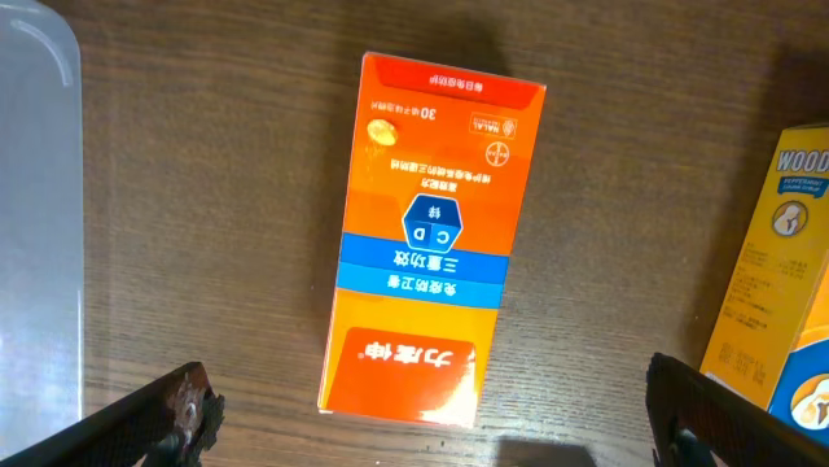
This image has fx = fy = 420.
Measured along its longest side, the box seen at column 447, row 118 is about 14.2 cm.
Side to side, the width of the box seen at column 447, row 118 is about 6.6 cm.
